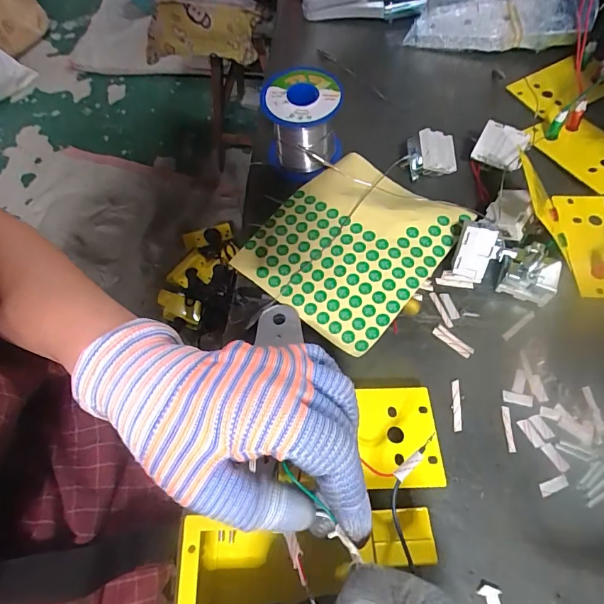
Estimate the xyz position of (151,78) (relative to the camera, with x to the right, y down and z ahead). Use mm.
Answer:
(-663, -985, 1832)

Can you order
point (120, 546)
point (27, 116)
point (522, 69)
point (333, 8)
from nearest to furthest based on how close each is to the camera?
point (120, 546)
point (522, 69)
point (333, 8)
point (27, 116)

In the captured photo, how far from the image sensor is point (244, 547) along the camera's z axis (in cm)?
24.9

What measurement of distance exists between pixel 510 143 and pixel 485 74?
139 mm

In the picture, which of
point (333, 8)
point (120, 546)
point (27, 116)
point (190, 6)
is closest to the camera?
point (120, 546)

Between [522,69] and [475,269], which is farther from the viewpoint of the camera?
[522,69]

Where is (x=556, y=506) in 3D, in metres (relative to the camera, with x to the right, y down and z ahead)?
(0.153, 0.123, 0.251)

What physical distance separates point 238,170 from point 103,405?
1409 millimetres

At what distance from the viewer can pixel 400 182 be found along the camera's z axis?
36.6cm

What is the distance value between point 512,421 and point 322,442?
16.3 centimetres

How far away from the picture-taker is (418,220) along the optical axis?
1.070ft

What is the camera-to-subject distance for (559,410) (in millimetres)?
272

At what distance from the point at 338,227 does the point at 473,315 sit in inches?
4.78

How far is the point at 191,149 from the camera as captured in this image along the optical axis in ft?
5.234

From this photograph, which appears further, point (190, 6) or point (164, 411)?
point (190, 6)

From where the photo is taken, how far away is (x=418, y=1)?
1.486ft

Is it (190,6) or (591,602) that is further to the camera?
(190,6)

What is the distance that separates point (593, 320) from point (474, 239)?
105 millimetres

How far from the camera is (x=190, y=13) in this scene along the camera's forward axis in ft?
3.172

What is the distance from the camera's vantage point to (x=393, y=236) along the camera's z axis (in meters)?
0.318

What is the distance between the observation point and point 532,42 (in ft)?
1.361

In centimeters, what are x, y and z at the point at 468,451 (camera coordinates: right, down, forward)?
(10.7, 9.6, 26.7)

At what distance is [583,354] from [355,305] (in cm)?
15.9
